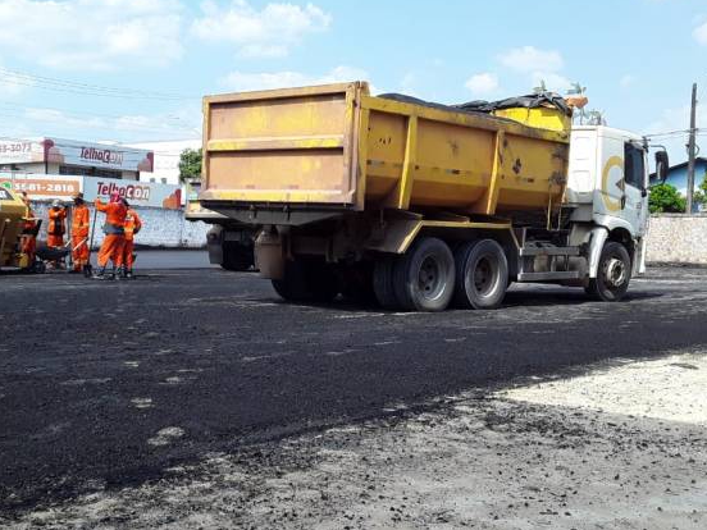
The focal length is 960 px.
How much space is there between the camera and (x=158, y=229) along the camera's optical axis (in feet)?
118

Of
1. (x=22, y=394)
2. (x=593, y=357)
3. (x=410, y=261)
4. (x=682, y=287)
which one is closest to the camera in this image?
(x=22, y=394)

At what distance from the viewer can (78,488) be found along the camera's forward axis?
13.5ft

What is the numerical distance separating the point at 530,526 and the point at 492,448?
4.19ft

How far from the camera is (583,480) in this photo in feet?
15.2

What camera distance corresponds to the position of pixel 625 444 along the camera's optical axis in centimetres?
542

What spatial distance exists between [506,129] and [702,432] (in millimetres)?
7606

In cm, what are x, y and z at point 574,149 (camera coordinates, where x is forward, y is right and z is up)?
(1458, 328, 172)

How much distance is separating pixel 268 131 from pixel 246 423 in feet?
22.4

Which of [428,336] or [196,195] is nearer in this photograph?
[428,336]

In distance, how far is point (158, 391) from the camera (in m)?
6.29

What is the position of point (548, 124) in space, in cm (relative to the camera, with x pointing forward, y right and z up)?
(1413, 282, 203)

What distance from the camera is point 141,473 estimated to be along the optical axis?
14.4ft

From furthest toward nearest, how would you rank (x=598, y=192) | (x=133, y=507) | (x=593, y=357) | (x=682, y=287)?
(x=682, y=287)
(x=598, y=192)
(x=593, y=357)
(x=133, y=507)

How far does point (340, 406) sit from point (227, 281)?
12.0 m

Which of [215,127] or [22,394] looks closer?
[22,394]

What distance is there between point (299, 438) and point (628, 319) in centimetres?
800

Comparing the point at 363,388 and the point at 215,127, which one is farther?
the point at 215,127

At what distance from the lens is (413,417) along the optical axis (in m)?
5.86

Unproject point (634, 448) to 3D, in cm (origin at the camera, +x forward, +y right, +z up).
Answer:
(534, 154, -101)

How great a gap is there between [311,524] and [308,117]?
26.6ft

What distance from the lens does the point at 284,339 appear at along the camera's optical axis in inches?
356

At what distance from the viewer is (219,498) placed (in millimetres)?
4083
